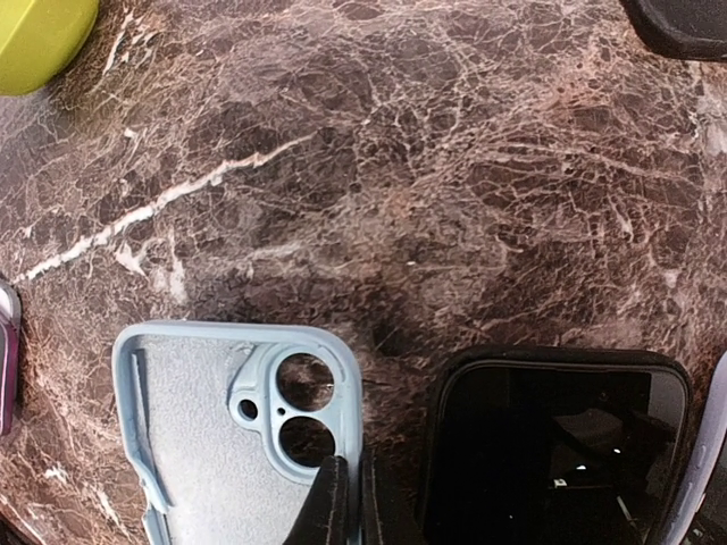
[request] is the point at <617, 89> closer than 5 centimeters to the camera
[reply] No.
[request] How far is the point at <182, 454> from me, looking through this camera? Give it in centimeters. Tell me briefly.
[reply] Depth: 10.6 centimeters.
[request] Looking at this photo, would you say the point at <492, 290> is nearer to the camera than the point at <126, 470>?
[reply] Yes.
